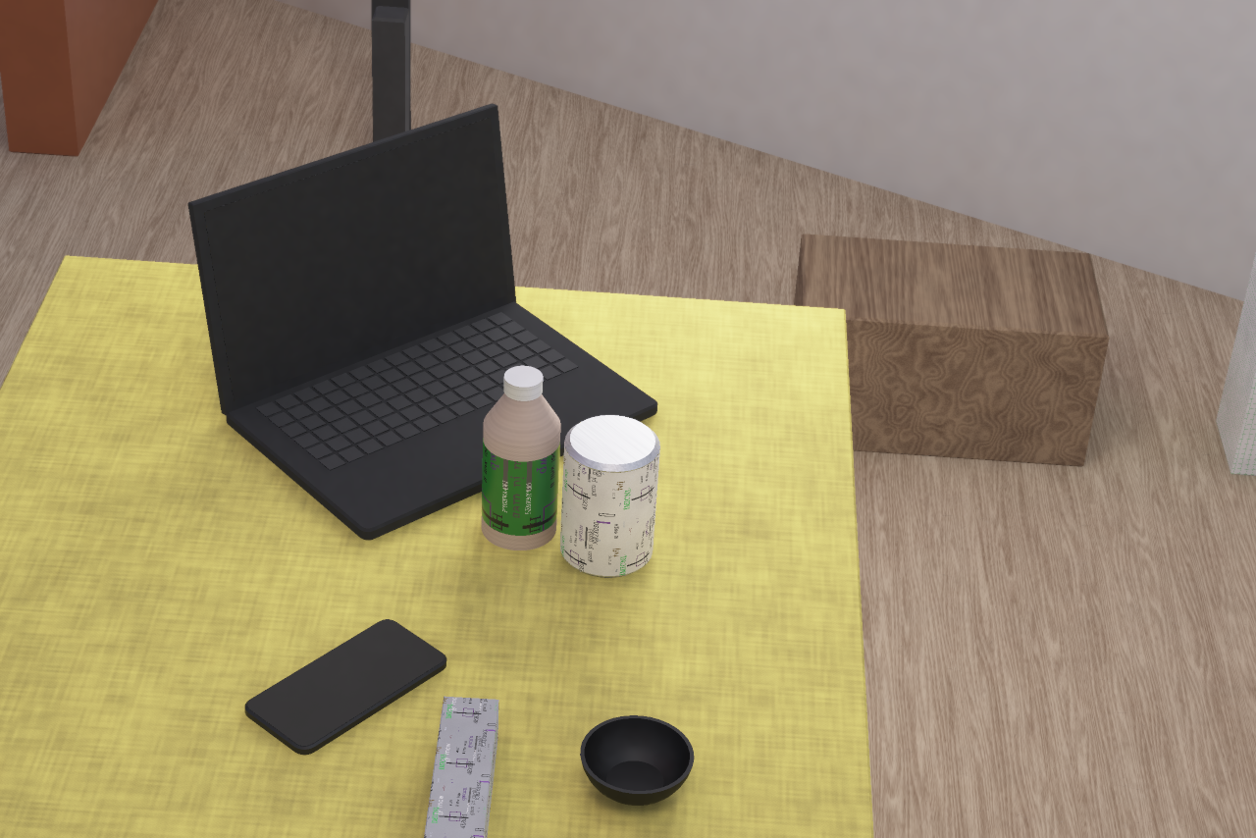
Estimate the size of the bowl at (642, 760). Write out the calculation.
Real span ≈ 7.8 cm
Edges: (581, 760), (693, 760)
Apparent span = 693 - 581 = 112 px
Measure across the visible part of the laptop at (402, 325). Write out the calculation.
Real span ≈ 31.4 cm
Edges: (328, 156), (477, 493)
Apparent span = sqrt((477 - 328)^2 + (493 - 156)^2) = 368 px
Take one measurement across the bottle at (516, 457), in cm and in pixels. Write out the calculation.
Real span ≈ 5.9 cm
Edges: (483, 457), (559, 459)
Apparent span = sqrt((559 - 483)^2 + (459 - 457)^2) = 76 px
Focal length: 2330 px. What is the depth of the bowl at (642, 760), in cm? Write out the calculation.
Depth = focal length * real span / apparent span = 2330 * 7.8 / 112 = 162.3 cm
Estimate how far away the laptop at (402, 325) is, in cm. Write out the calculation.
Depth = focal length * real span / apparent span = 2330 * 31.4 / 368 = 198.8 cm
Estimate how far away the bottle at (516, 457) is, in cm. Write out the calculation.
Depth = focal length * real span / apparent span = 2330 * 5.9 / 76 = 180.9 cm
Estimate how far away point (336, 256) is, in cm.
199.6
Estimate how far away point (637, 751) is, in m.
1.66
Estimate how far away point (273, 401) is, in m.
1.99
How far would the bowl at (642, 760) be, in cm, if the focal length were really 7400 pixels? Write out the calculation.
Depth = focal length * real span / apparent span = 7400 * 7.8 / 112 = 515.4 cm
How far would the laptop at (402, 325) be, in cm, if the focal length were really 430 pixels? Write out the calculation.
Depth = focal length * real span / apparent span = 430 * 31.4 / 368 = 36.7 cm
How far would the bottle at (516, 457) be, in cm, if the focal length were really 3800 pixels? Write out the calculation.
Depth = focal length * real span / apparent span = 3800 * 5.9 / 76 = 295.0 cm
